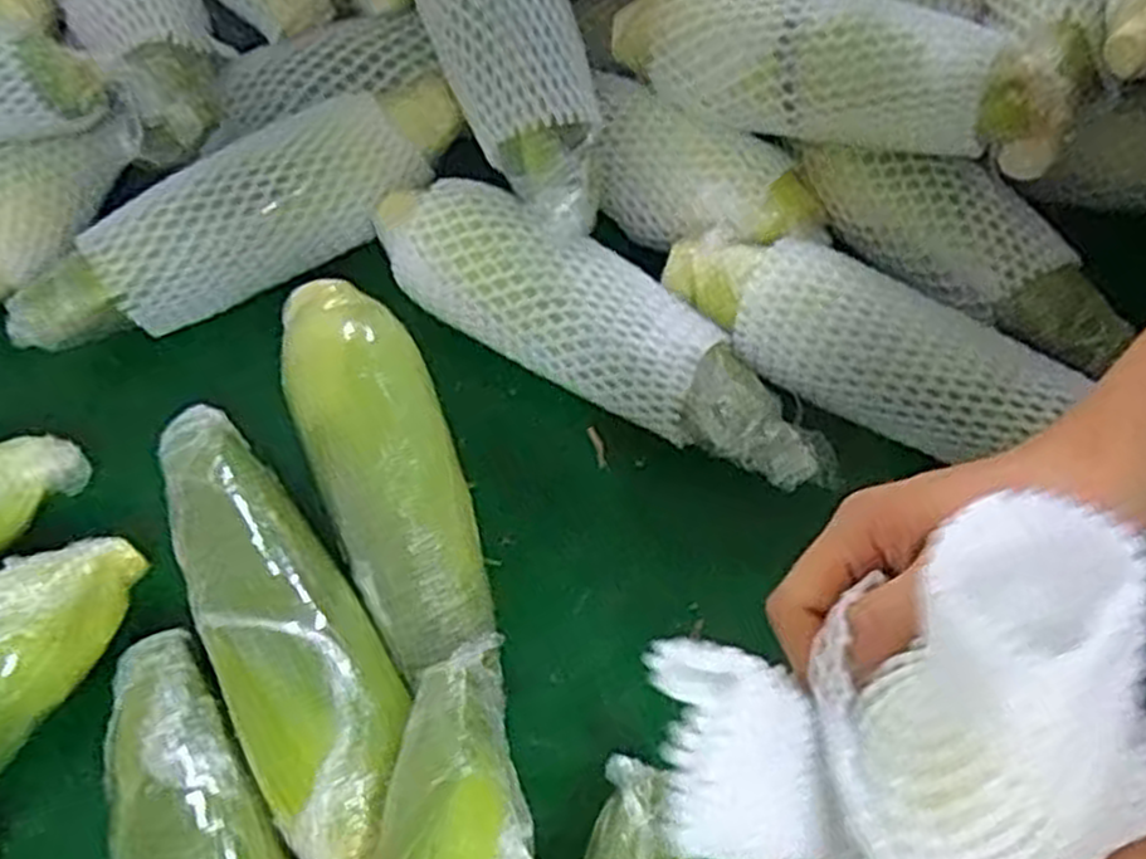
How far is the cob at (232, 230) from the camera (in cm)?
53.0
